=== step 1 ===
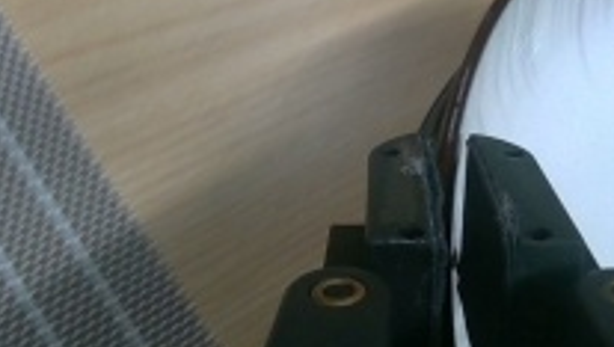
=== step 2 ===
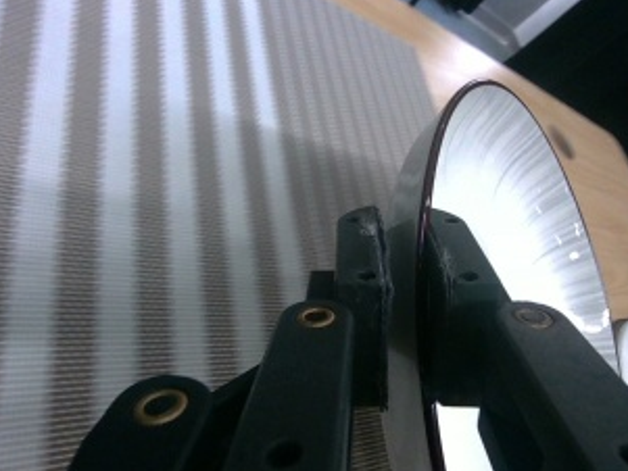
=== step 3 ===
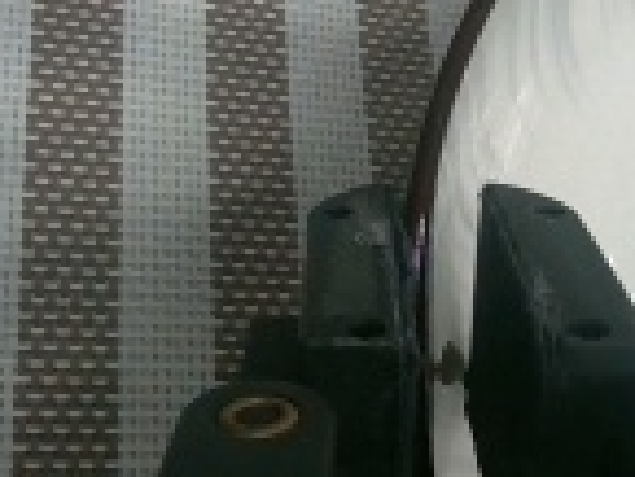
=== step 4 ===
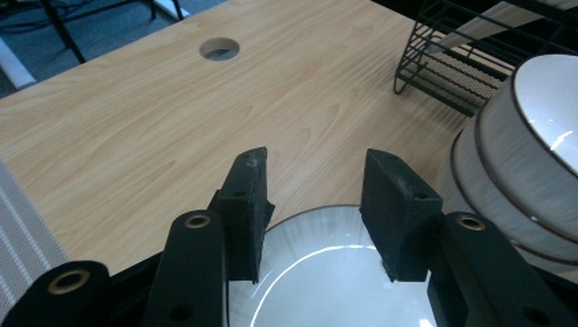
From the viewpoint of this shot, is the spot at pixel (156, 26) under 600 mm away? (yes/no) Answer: No
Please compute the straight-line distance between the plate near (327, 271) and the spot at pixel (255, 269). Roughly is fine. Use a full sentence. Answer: A string stretched from the plate near (327, 271) to the spot at pixel (255, 269) would measure 139 mm.
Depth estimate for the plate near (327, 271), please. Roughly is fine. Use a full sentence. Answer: The distance between the lens and the plate near (327, 271) is 206 mm.
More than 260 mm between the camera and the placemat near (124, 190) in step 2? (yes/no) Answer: No
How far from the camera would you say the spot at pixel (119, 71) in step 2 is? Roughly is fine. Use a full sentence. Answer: The estimated depth of the spot at pixel (119, 71) in step 2 from the camera is 191 mm.
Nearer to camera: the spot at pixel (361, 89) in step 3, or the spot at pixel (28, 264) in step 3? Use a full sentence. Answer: Measured from the camera, the closer of the spot at pixel (361, 89) in step 3 and the spot at pixel (28, 264) in step 3 is the spot at pixel (28, 264) in step 3.
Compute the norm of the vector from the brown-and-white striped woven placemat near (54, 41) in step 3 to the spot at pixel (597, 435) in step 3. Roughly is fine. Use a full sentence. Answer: The real-world distance between the brown-and-white striped woven placemat near (54, 41) in step 3 and the spot at pixel (597, 435) in step 3 is approximately 86 mm.
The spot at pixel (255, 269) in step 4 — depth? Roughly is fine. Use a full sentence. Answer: The z-distance from the camera to the spot at pixel (255, 269) in step 4 is 81 mm.
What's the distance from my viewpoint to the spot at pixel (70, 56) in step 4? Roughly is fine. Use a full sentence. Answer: Judging by eye, the spot at pixel (70, 56) in step 4 is 1292 mm from the camera.
